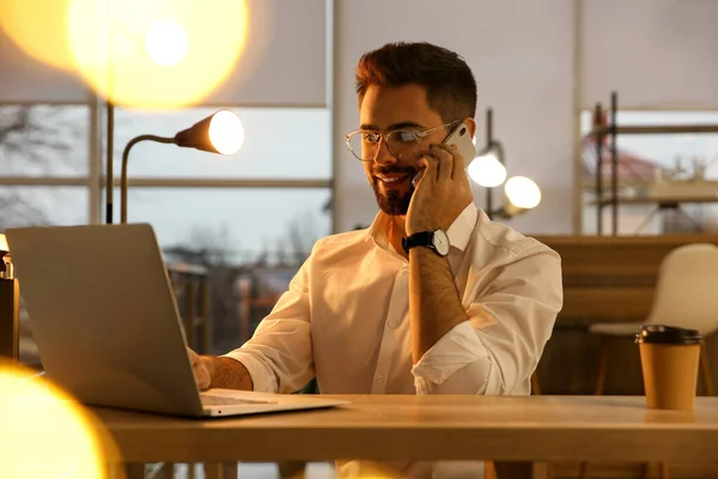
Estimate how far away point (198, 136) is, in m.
3.294
